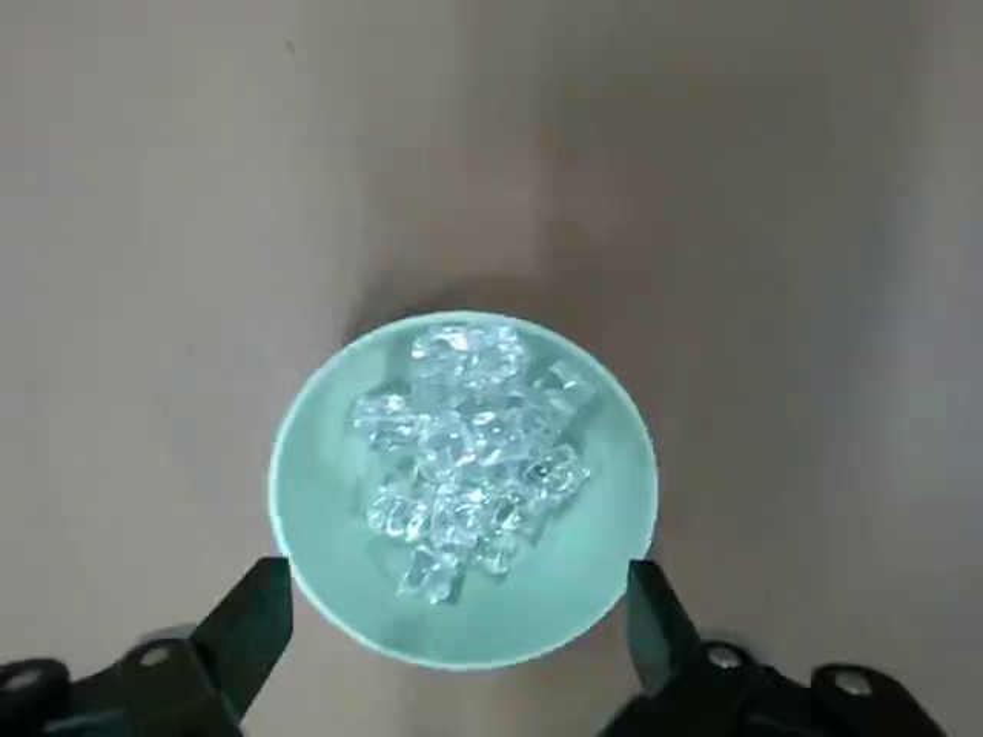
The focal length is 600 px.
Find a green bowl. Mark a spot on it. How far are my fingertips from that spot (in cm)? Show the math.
Where the fingertips would meet: pixel (462, 570), depth ≈ 15.6 cm
Green bowl: pixel (384, 607), depth ≈ 23.5 cm
Ahead = object depth - fingertip depth = 23.5 - 15.6 = 7.9 cm
Right of the fingertips ≈ -3.5 cm
Down from the fingertips ≈ 4.1 cm
Straight-line distance = √(ahead² + right² + down²) = √(7.9² + (-3.5)² + 4.1²) = 9.6 cm
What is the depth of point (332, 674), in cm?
27.9
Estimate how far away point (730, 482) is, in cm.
25.9
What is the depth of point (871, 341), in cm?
24.6
